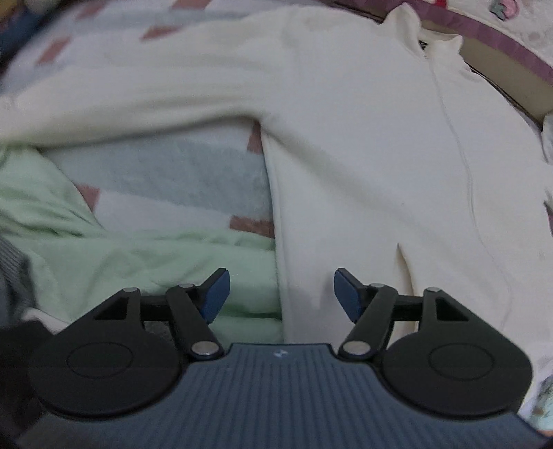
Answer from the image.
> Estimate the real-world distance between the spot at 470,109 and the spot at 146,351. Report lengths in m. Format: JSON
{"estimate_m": 0.502}
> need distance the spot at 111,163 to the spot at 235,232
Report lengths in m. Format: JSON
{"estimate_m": 0.148}
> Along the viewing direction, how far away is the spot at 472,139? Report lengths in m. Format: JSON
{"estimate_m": 0.297}
